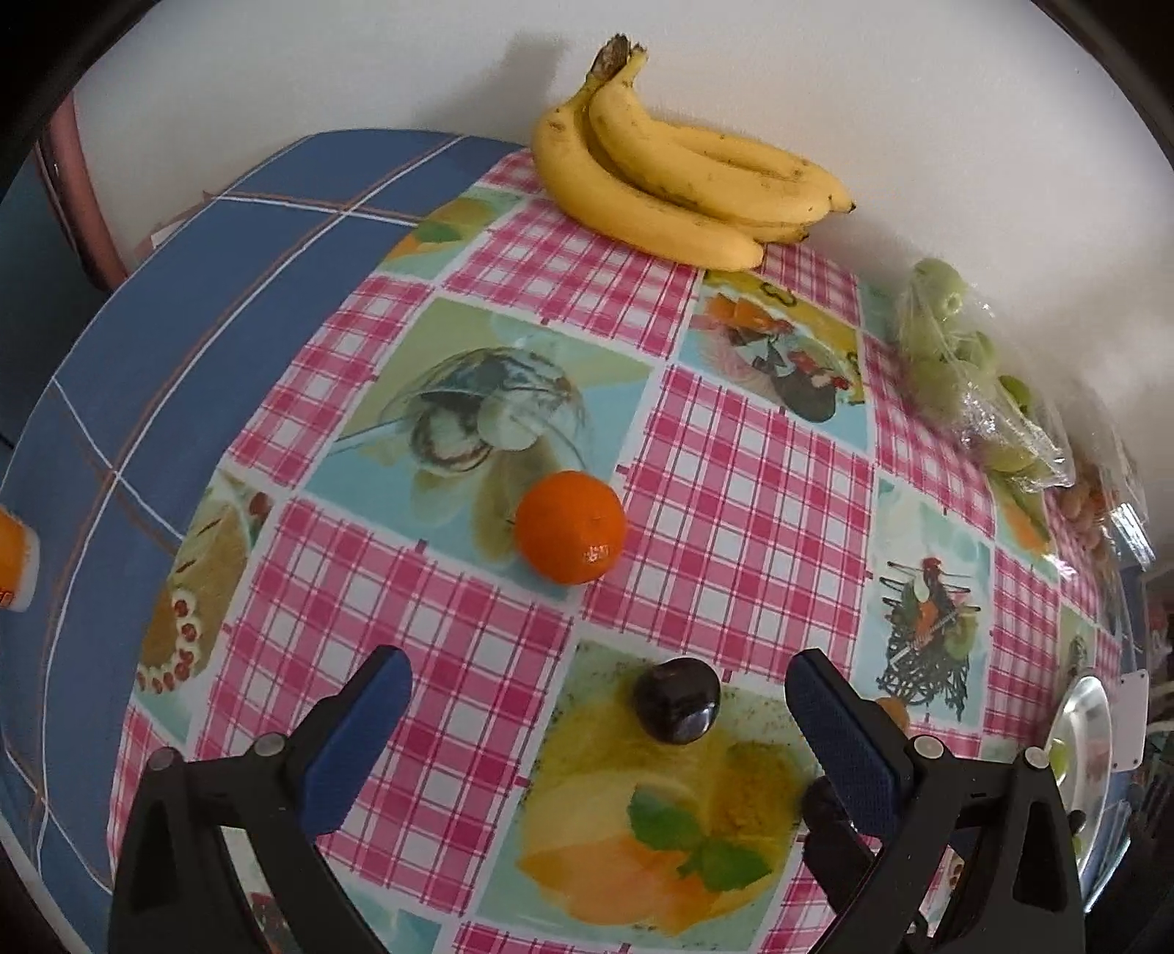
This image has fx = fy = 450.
- Give three numbers, x, y, z, in centimeters: the position of the dark cherry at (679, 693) relative to the camera, with axes x right, y down, z forward.
= (2.7, 5.6, 13.4)
